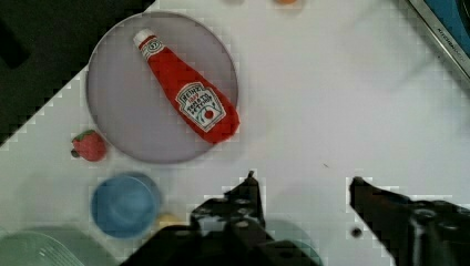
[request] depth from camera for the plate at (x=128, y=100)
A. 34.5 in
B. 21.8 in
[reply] B
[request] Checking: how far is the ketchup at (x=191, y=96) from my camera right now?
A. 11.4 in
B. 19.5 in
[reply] B
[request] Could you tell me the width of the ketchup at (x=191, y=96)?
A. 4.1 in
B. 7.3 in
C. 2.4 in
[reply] C
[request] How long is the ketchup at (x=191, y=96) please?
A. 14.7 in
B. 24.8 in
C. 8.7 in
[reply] C
